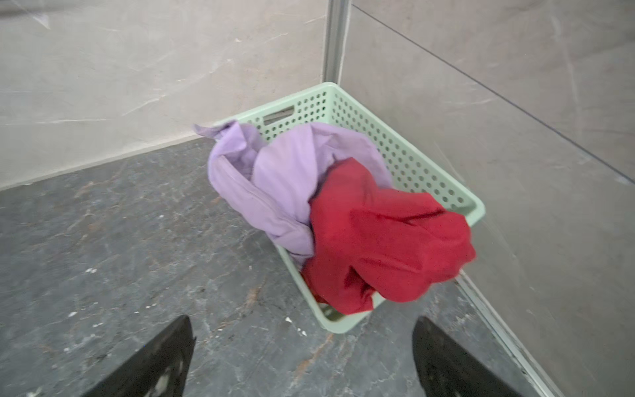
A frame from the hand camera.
I need the actual distance from the surface at 418,173 to the surface at 518,158, not the on-screen one. Give it in centimeters. 11 cm
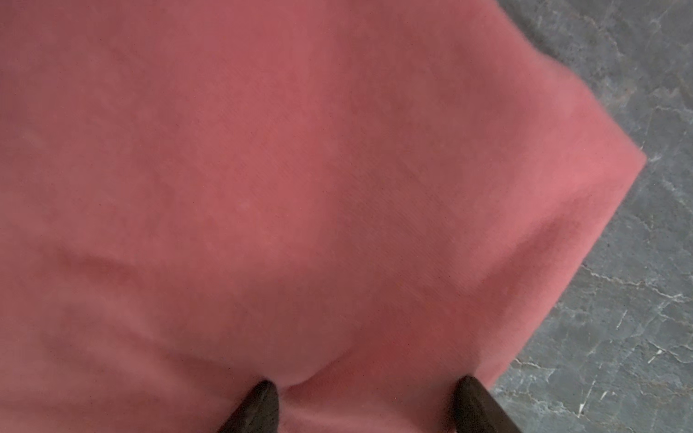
I need the actual distance from the surface at 586,287 to the surface at 622,303, not the on-screen one. Give it in centimeters. 2 cm
